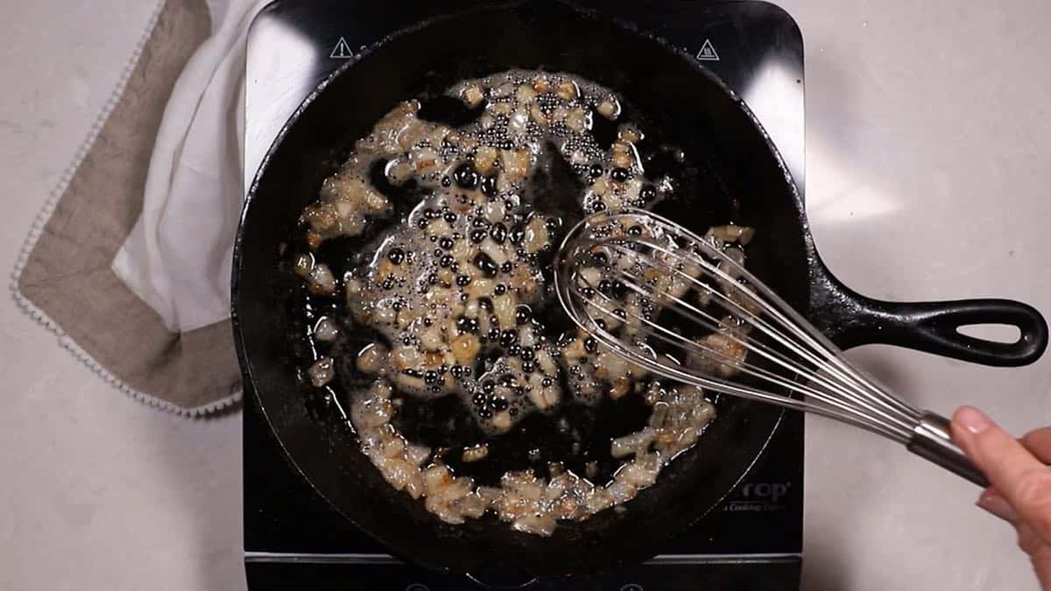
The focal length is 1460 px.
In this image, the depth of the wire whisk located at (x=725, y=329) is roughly seven hundred forty-three millimetres.
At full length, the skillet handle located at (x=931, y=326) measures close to one hundred eleven millimetres.
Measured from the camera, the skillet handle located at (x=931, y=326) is six hundred ninety millimetres away.
